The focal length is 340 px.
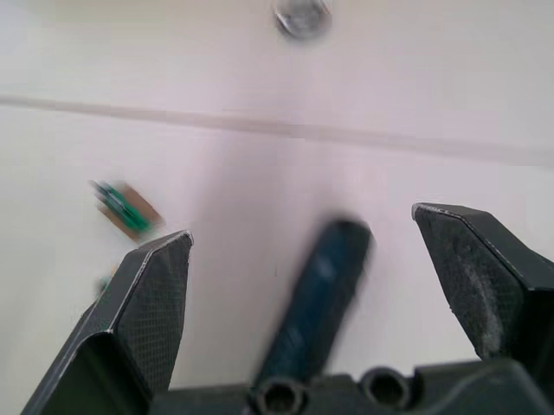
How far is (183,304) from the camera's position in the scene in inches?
3.66

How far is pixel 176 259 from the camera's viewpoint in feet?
0.30

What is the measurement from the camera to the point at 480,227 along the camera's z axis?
0.07 metres

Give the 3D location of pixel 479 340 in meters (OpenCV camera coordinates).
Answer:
(0.043, 0.029, 0.072)

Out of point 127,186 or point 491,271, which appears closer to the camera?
point 491,271

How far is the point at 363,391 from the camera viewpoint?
5.8 cm

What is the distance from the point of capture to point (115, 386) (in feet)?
0.20

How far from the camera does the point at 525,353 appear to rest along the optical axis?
0.199 feet

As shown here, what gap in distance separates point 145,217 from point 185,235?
153mm

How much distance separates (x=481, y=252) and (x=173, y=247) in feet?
0.24

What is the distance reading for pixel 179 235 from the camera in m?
0.10

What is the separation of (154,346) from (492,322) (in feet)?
0.23

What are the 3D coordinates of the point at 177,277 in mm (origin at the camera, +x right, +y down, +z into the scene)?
(-27, 19, 92)

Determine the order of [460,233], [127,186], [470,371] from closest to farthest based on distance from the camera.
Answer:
[470,371], [460,233], [127,186]

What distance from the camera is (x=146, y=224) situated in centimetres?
23.9

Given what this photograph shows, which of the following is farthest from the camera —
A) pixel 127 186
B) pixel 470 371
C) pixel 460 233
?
pixel 127 186

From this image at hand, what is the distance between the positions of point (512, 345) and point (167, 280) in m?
0.07

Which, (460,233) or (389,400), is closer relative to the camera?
(389,400)

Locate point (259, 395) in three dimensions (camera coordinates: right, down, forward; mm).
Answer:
(-3, 33, 59)

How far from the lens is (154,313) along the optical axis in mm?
73

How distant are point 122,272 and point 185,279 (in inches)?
1.15

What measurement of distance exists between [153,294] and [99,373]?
0.063 ft
